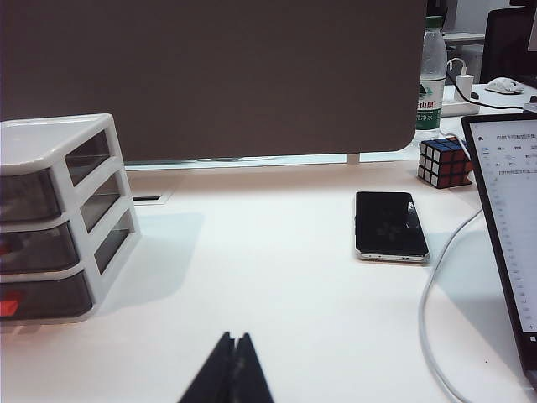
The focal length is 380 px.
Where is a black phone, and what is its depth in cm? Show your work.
Location: (389, 225)
Endpoints: (355, 227), (421, 227)
Span in the image = 421 − 355 = 66 px
Real span ≈ 7.6 cm
Depth = focal length × real span ÷ span in the image = 380 × 7.6 ÷ 66 = 43.8 cm
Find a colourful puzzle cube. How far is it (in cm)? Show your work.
Location: (446, 161)
Endpoints: (440, 138), (447, 187)
Span in the image = √((447 − 440)² + (187 − 138)²) = 49 px
Real span ≈ 7.4 cm
Depth = focal length × real span ÷ span in the image = 380 × 7.4 ÷ 49 = 57.4 cm
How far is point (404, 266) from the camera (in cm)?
40.1
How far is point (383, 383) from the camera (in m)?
0.278
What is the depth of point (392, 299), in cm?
35.8
